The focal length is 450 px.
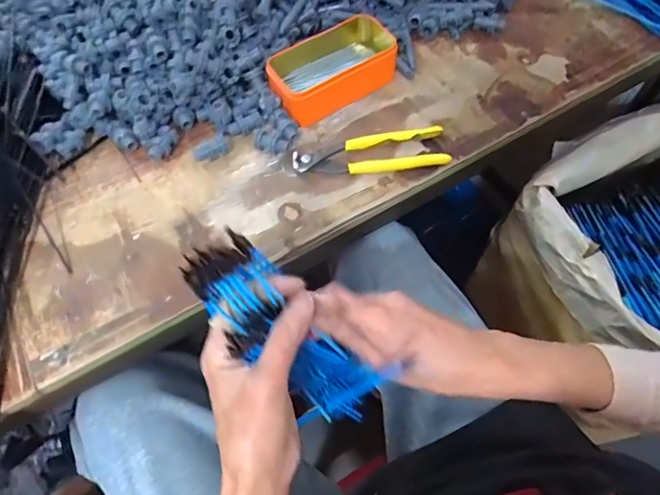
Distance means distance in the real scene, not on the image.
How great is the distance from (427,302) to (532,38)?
350mm

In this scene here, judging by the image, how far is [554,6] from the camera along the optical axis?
1.870 ft

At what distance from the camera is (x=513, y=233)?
579mm

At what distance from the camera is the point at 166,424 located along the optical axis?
1.436 ft

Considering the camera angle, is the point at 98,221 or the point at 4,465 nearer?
the point at 98,221

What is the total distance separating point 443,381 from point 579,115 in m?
0.68

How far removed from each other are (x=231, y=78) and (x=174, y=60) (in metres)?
0.06

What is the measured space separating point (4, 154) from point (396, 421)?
50.3 cm

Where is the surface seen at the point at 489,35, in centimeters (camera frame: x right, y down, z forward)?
(19.6, -26.0, 54.9)

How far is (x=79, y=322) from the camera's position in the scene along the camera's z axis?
16.57 inches

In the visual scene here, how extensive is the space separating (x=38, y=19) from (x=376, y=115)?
1.386 feet

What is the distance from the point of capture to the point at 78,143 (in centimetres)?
51.1

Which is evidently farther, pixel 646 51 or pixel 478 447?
pixel 646 51

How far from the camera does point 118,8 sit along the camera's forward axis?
0.50 m

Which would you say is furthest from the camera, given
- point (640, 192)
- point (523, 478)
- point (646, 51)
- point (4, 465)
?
point (4, 465)

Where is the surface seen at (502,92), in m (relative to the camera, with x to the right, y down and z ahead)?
(0.198, -0.178, 0.514)

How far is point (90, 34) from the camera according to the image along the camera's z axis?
0.51m

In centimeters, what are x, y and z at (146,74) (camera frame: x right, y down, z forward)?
(-20.7, -19.6, 50.7)

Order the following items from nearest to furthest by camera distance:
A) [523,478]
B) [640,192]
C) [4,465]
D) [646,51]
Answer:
[523,478], [646,51], [640,192], [4,465]

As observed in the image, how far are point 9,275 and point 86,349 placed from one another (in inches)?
4.72

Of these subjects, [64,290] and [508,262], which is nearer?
[64,290]

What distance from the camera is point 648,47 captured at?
0.53 metres

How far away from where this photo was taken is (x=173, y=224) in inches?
18.44
